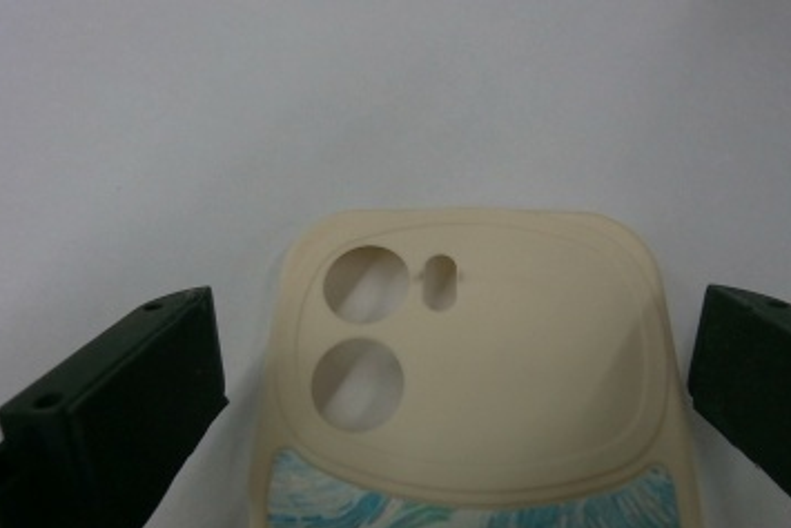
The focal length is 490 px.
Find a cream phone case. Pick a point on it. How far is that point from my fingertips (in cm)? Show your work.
Where the fingertips would meet: pixel (457, 299), depth ≈ 11.4 cm
Cream phone case: pixel (469, 377), depth ≈ 9.7 cm
Ahead = object depth - fingertip depth = 9.7 - 11.4 = -1.7 cm
Right of the fingertips ≈ 0.1 cm
Down from the fingertips ≈ 1.5 cm
Total distance = sqrt(ahead^2 + right^2 + down^2) = sqrt((-1.7)^2 + 0.1^2 + 1.5^2) = 2.3 cm
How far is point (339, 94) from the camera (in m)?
0.144
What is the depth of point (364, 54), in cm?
15.0
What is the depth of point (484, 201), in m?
0.127
